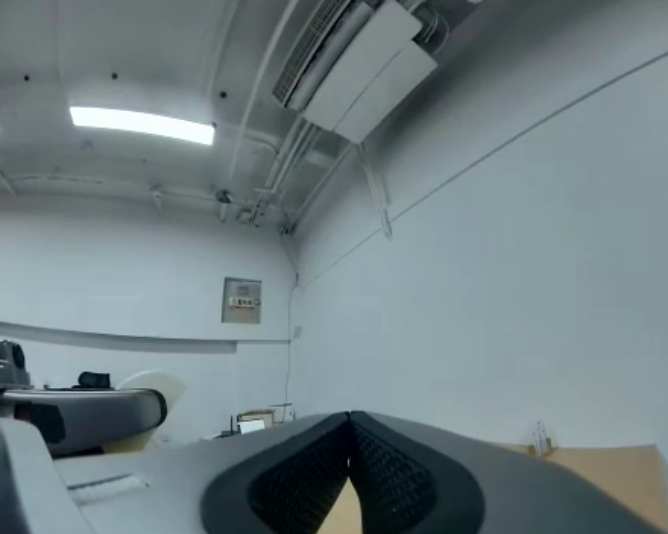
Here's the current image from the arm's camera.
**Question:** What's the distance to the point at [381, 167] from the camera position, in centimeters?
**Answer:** 165.5

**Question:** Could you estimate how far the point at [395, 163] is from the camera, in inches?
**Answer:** 60.2

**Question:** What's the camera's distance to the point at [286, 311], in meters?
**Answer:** 2.487

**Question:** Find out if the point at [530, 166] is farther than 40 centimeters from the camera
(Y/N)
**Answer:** Y

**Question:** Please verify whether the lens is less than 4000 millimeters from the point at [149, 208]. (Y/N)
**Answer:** Y

